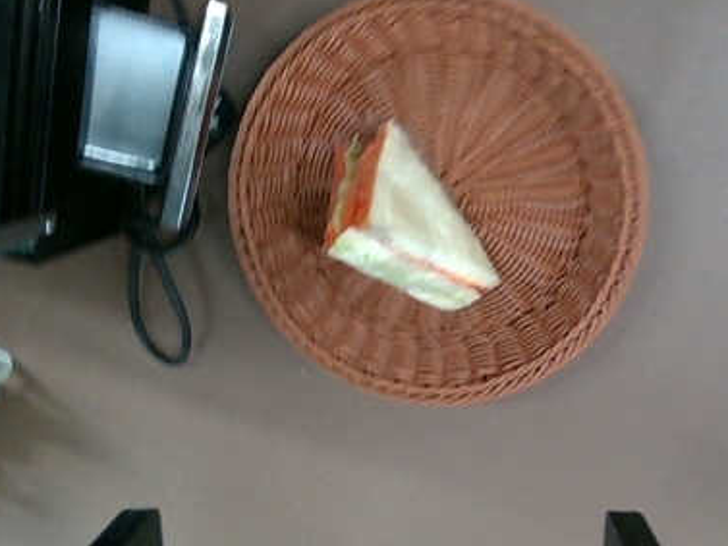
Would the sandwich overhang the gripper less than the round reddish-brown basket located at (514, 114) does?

yes

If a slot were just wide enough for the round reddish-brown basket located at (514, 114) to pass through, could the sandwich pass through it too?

yes

